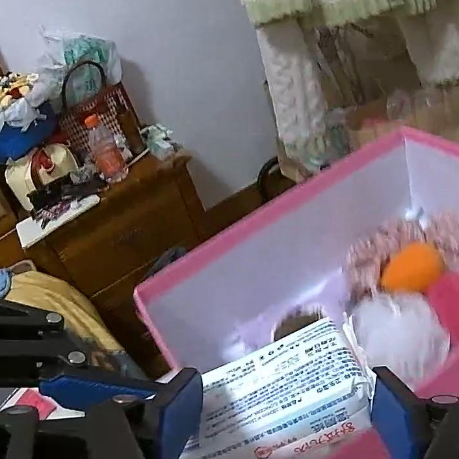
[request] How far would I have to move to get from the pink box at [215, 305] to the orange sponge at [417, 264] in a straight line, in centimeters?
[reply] 16.4 cm
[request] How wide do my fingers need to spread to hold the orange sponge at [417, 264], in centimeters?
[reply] 4.9 cm, roughly.
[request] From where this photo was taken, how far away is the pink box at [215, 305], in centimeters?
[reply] Maybe 38.8 cm.
